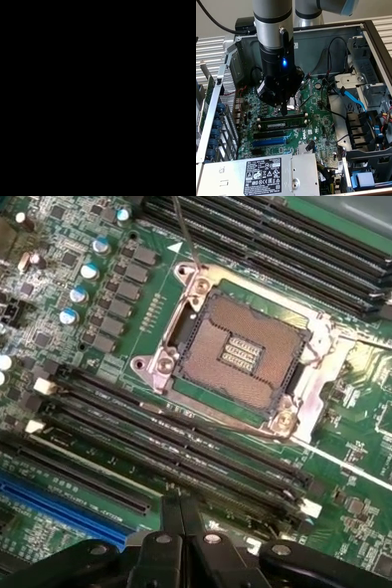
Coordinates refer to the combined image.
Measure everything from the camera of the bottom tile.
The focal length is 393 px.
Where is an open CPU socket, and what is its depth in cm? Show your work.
Position in the image: (244, 355)
Edges: (169, 322), (321, 391)
Apparent size = √((321 - 169)² + (391 - 322)²) = 167 px
Real size ≈ 8.6 cm
Distance from the camera = focal length · real size / apparent size = 393 · 8.6 / 167 = 20.2 cm
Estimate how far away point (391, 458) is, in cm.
21.1
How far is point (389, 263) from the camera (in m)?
0.205
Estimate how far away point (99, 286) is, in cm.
21.4
